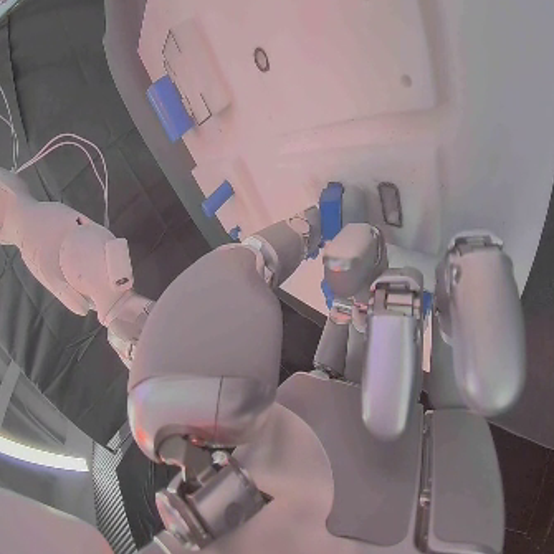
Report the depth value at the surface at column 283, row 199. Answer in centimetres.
19.3 cm.
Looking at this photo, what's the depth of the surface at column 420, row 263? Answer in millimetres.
123 mm.
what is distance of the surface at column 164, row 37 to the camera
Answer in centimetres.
16.2 cm.
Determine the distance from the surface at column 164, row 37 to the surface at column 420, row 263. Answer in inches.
11.1 in.
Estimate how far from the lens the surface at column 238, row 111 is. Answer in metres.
0.160 m.
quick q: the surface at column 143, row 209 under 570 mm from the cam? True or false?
False.
